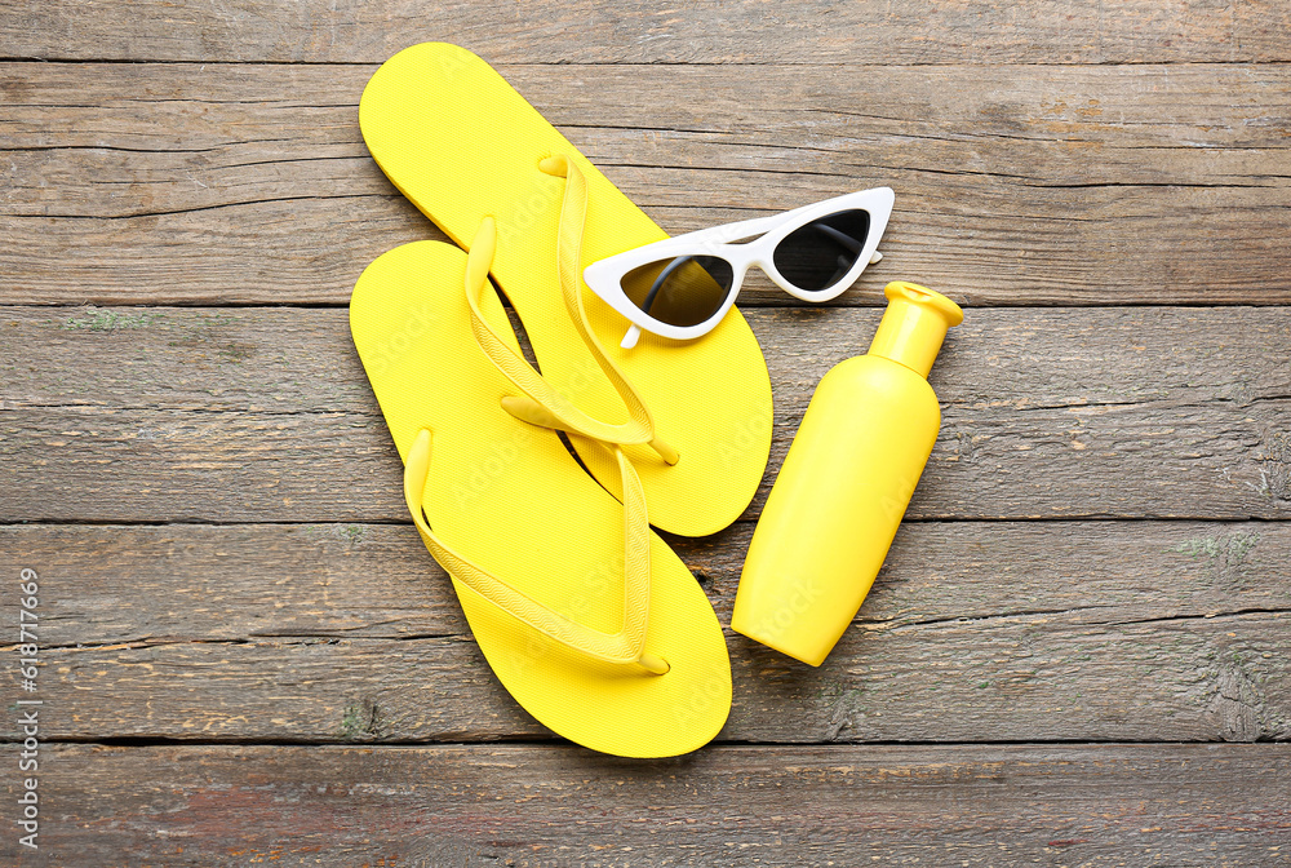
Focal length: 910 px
At full length, the yellow flip flop near (536, 526) measures close to 260 millimetres.
The physical width of the yellow flip flop near (536, 526) comes out to 95 millimetres.
In real life, the yellow sunscreen bottle is about 163 millimetres long.
If the white sunglasses and the dark sunglasses lens near (681, 288) were placed side by side, the bigger would be the white sunglasses.
The camera depth at the white sunglasses is 408 millimetres.
Measured from the camera, the yellow flip flop near (536, 526) is 413 millimetres away.
